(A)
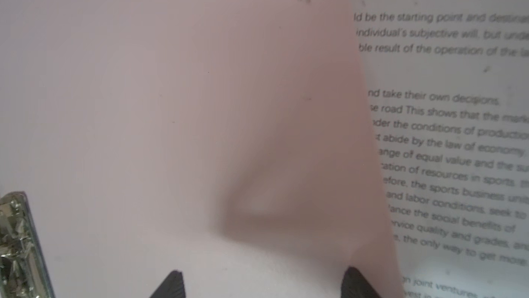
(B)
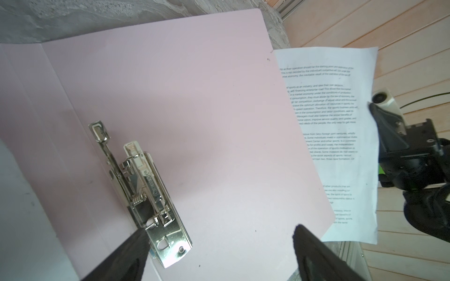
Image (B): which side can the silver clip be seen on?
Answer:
Left.
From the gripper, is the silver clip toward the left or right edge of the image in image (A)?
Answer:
Left.
